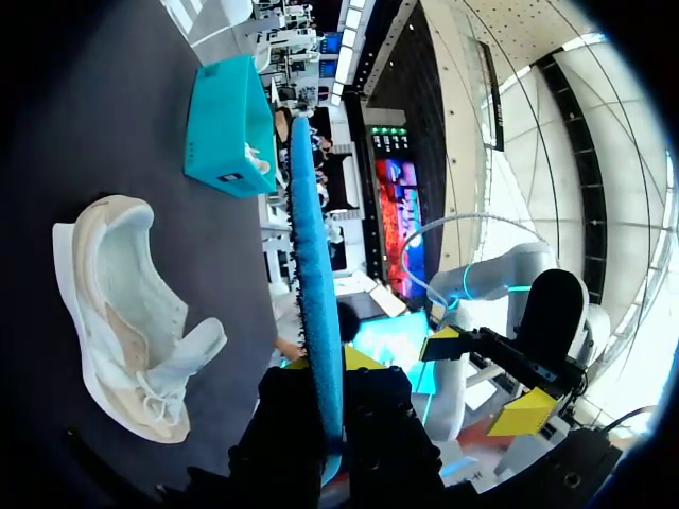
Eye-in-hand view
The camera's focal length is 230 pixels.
Measured in 3D, the distance from the insole at [315, 266] to the spot at pixel [497, 208] is 6.0 metres.
Relative to the camera, the spot at pixel [464, 225] sits at a depth of 5.0 metres.
The spot at pixel [157, 174] sits 0.3 metres from the camera.
The range from the camera to the spot at pixel [219, 279] is 0.5 metres.
Comparing the spot at pixel [449, 246] and the insole at [315, 266], the more distant object is the spot at pixel [449, 246].
Along the viewing axis, the spot at pixel [497, 208] lies beyond the spot at pixel [177, 101] by 4.1 metres.
